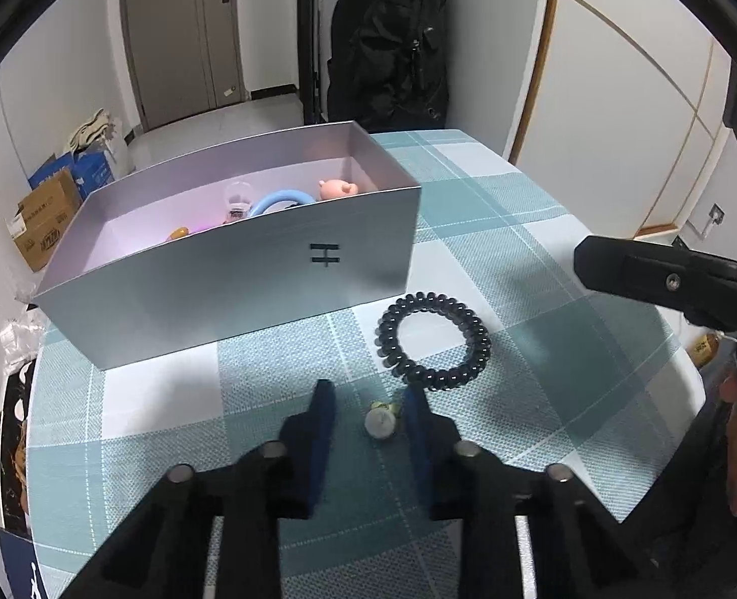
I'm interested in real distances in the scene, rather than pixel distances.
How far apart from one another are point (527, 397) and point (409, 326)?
6.7 centimetres

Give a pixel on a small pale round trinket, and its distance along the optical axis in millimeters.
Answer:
(381, 422), 108 millimeters

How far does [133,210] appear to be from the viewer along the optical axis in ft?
0.510

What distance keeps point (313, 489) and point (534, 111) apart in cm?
48.2

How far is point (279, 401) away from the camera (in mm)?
123

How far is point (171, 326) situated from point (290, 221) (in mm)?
75

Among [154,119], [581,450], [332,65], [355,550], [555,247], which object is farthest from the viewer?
[154,119]

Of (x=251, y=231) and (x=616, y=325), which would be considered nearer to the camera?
(x=251, y=231)

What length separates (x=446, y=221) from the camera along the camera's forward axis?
0.680 feet

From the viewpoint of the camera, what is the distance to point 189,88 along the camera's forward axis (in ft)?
5.234

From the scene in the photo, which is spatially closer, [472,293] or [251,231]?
[251,231]

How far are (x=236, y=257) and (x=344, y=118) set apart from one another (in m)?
0.487

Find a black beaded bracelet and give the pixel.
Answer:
(433, 341)

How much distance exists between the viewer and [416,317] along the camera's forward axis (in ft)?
0.501

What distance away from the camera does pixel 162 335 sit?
12.2cm

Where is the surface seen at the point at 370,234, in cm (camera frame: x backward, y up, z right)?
(-12.5, 2.7, 0.1)

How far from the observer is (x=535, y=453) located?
0.107 m

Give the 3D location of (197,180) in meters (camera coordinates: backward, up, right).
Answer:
(-0.164, 0.076, -0.107)

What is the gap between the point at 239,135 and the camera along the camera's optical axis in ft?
4.578

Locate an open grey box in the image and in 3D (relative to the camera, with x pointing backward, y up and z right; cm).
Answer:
(247,275), at (-11.8, 1.0, -4.8)
